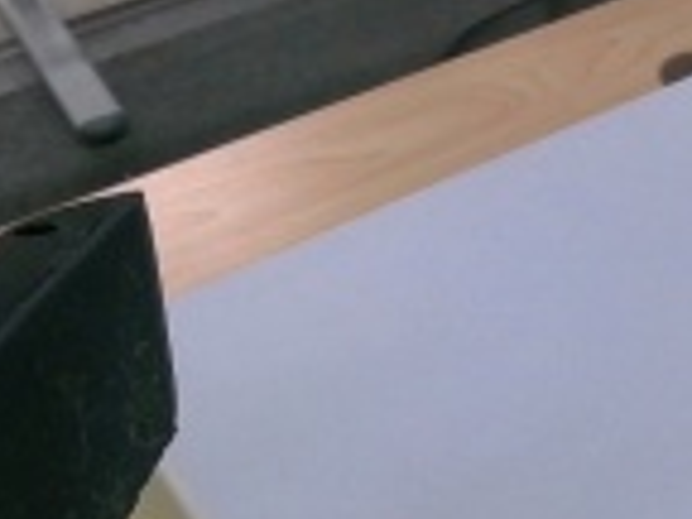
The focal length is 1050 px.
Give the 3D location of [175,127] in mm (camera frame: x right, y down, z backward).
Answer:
(-245, -193, -1640)

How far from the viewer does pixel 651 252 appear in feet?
1.342

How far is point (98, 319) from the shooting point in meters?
0.093

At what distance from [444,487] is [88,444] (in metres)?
0.260

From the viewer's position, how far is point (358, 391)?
1.219ft

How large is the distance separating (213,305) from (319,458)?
8.8 centimetres

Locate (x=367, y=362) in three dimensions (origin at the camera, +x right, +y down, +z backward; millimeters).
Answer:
(9, 38, -381)

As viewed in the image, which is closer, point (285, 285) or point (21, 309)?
point (21, 309)

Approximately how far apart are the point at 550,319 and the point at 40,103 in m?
1.444

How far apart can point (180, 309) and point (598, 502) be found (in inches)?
6.97

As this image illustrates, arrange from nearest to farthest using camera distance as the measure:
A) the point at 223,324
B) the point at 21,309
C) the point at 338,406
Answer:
1. the point at 21,309
2. the point at 338,406
3. the point at 223,324

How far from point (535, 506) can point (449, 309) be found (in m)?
0.095

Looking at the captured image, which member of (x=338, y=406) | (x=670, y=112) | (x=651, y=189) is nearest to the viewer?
(x=338, y=406)

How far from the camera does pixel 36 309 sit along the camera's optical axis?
83 millimetres

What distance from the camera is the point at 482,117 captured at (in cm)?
52.1

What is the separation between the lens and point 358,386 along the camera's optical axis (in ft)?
1.223

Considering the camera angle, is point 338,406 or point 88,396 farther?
point 338,406

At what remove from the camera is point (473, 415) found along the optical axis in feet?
1.172

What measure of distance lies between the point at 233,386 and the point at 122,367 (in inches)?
11.28

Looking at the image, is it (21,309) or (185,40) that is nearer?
(21,309)

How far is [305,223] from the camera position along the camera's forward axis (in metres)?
0.474

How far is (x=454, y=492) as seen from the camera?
33.4 cm

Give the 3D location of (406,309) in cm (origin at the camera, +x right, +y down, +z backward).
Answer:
(2.4, 1.9, -39.9)
